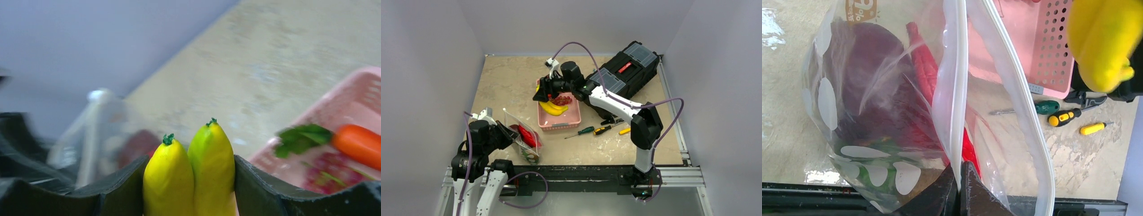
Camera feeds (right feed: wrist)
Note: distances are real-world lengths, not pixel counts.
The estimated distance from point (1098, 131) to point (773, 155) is 65.3 cm.
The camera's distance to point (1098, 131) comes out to 61.9 cm.
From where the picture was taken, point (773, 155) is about 27.1 cm away.
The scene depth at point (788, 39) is 27.2 cm.
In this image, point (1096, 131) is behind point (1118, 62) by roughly 41.9 cm.
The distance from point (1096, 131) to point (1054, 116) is 21.5 cm.
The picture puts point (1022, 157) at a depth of 47.1 cm.
